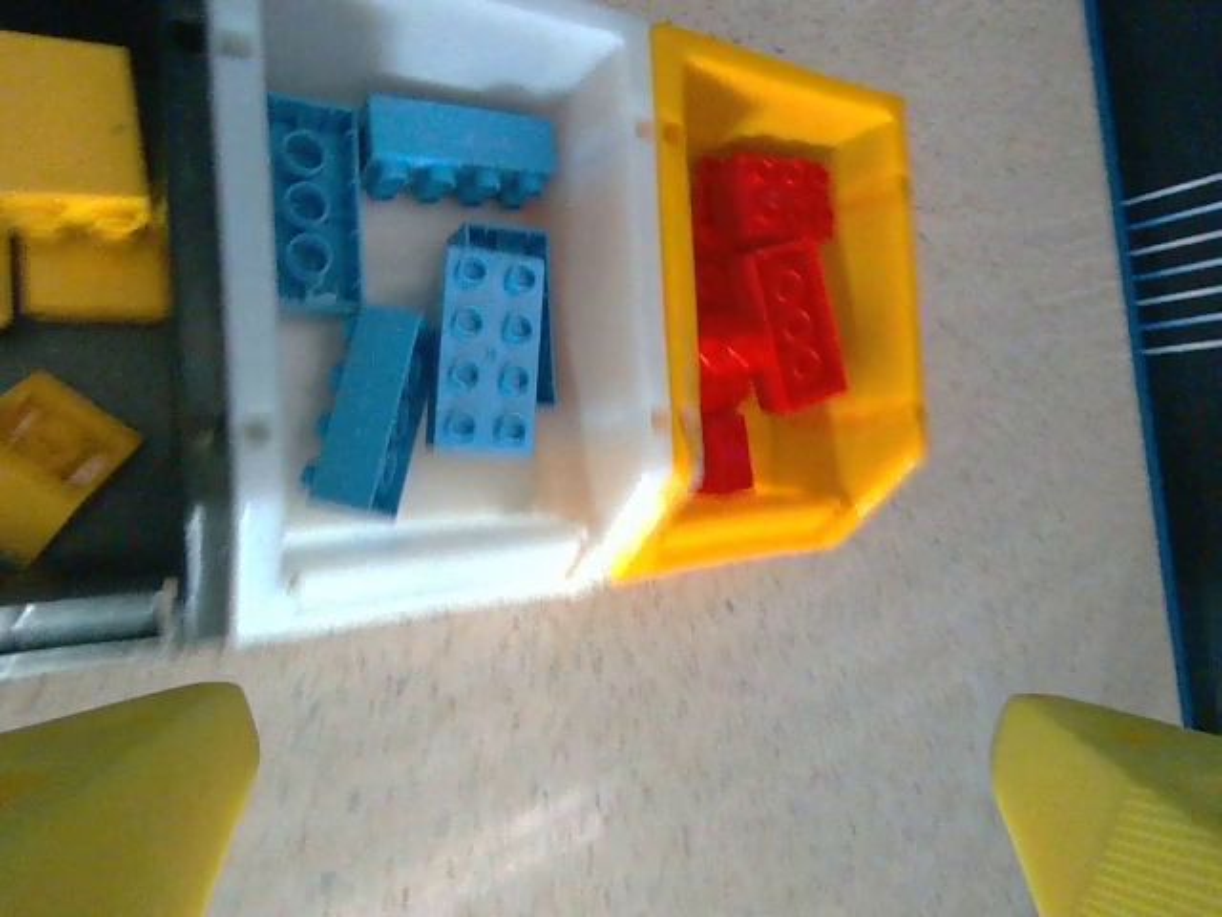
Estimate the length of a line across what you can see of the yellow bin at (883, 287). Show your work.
Physical span ≈ 18.1 cm
Edges: (764, 555), (803, 71)
Apparent span = √((803 − 764)² + (555 − 71)²) = 486 px
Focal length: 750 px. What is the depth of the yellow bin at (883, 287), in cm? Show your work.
Depth = focal length × physical span ÷ apparent span = 750 × 18.1 ÷ 486 = 27.9 cm
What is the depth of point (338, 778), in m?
0.251
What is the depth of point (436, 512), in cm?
26.5
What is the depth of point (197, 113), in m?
0.168
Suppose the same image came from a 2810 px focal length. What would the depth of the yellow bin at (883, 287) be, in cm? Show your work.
Depth = focal length × physical span ÷ apparent span = 2810 × 18.1 ÷ 486 = 104.7 cm
